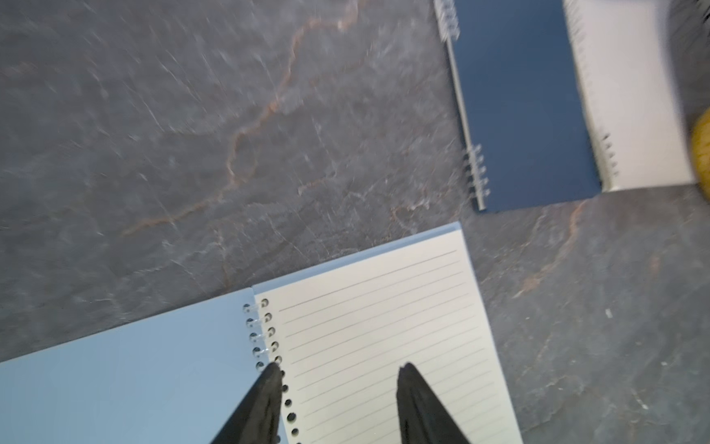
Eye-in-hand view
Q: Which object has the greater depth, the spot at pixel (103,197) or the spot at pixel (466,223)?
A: spot at pixel (466,223)
